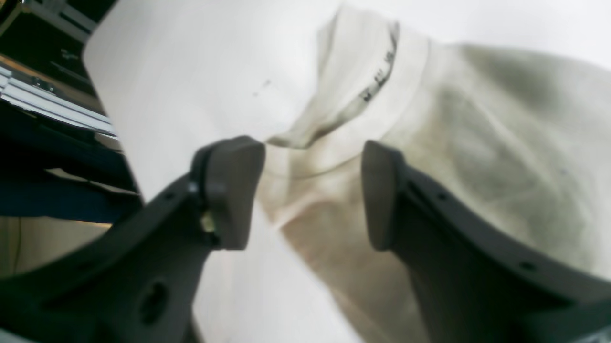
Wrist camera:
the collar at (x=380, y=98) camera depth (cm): 21.2
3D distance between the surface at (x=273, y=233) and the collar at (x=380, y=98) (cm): 14.4
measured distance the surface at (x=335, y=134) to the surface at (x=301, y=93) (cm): 5.4
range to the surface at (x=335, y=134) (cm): 21.7
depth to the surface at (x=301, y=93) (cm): 23.8
